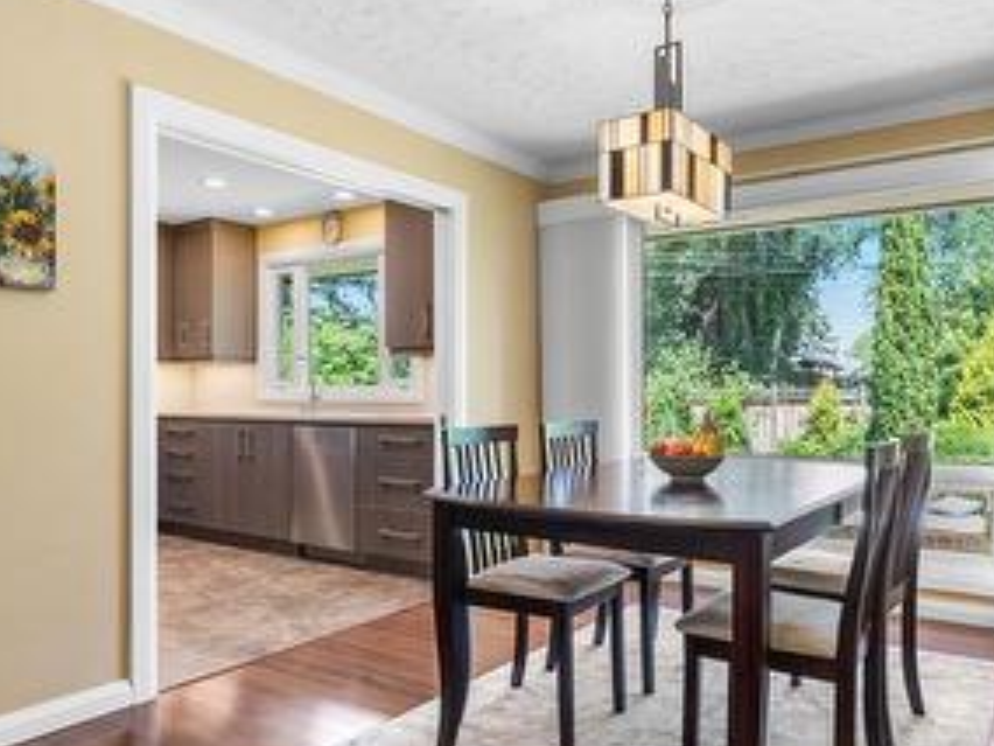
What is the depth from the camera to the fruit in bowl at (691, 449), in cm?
267.1
